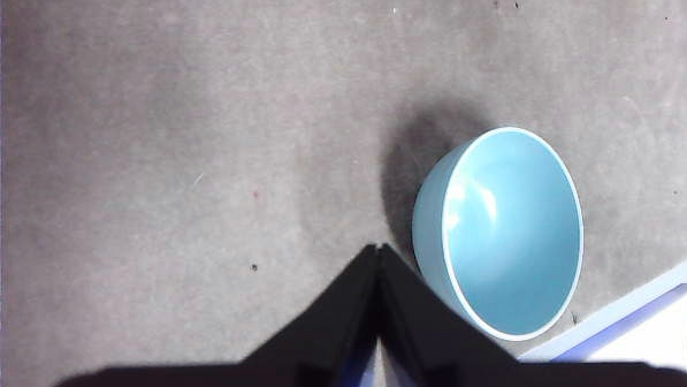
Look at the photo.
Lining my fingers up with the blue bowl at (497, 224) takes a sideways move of 8.1cm right.
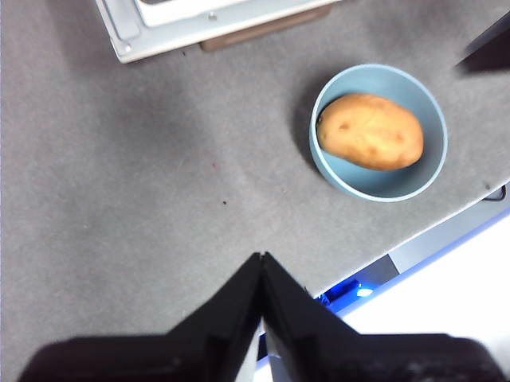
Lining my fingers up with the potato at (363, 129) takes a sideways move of 8.5cm right.
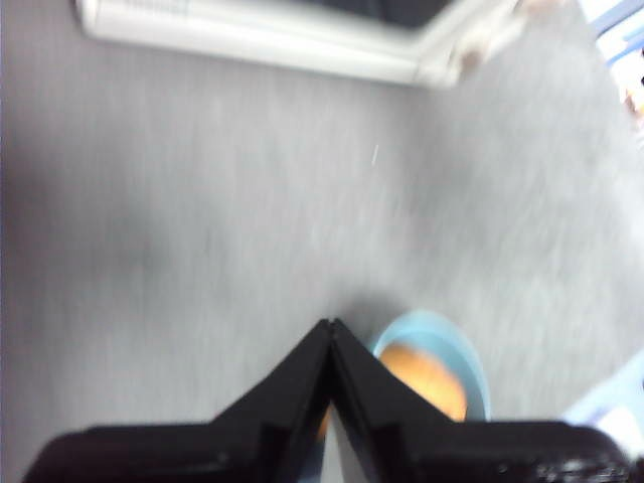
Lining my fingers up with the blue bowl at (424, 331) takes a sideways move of 7.2cm right.
